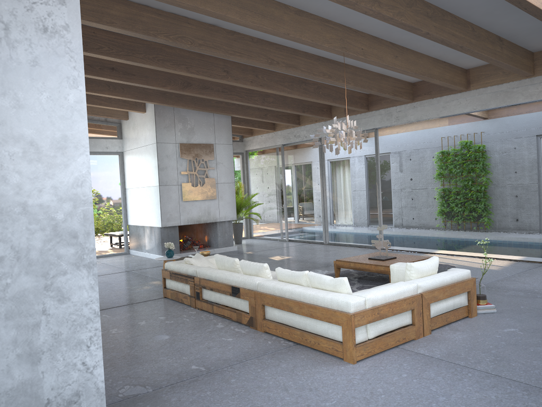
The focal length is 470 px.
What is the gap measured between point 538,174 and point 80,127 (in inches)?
495

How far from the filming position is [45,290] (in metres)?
1.67

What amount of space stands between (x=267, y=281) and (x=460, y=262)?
16.3ft

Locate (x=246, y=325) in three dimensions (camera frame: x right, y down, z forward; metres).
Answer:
(-0.27, 1.36, 5.22)

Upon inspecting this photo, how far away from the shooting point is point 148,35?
242 inches

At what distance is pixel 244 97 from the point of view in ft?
32.5

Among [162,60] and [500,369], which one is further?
[162,60]

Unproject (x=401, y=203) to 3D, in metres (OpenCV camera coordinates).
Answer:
(4.22, 0.01, 15.20)

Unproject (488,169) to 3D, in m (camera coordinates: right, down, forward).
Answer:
(5.96, -0.93, 12.84)

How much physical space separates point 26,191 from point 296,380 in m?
2.69

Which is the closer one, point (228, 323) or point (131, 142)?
point (228, 323)

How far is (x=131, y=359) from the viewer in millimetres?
4327

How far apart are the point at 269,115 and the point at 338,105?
7.48ft

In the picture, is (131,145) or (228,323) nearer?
(228,323)

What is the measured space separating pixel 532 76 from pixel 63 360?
8354 mm

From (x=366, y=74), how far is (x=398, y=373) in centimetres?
634

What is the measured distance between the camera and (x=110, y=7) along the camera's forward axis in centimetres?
585

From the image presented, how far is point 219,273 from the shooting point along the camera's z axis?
5.68m

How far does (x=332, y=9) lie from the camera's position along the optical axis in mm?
6203

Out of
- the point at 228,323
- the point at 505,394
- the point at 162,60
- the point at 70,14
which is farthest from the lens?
the point at 162,60

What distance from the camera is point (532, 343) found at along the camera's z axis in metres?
4.18

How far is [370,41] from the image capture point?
7.04 meters

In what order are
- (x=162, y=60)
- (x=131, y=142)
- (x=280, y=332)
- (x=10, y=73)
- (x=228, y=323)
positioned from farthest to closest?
(x=131, y=142) > (x=162, y=60) > (x=228, y=323) > (x=280, y=332) > (x=10, y=73)
